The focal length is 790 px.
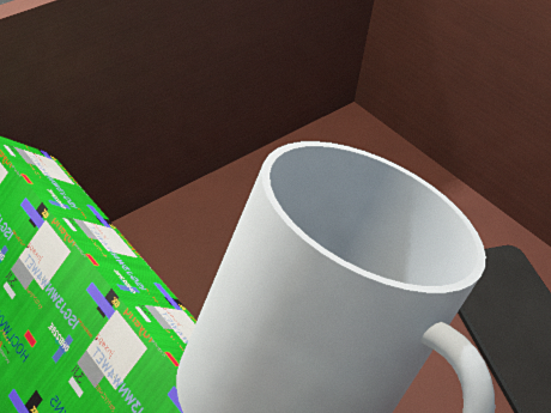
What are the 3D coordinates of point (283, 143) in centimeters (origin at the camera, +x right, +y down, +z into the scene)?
(0.7, -5.8, 72.1)

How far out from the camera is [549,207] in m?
0.65

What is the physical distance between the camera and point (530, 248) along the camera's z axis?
0.66m

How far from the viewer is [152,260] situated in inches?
24.17

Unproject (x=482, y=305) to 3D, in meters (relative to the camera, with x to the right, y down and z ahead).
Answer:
(0.151, 0.072, 0.604)

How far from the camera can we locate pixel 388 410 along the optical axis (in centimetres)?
31.2

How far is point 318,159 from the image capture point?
330 millimetres

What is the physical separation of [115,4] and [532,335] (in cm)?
37.2

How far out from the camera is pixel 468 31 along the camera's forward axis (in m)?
0.63

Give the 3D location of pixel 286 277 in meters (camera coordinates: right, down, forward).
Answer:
(0.004, 0.024, 0.274)

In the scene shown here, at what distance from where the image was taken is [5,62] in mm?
471

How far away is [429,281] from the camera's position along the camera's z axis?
33.1cm

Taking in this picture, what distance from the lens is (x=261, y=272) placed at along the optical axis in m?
0.28
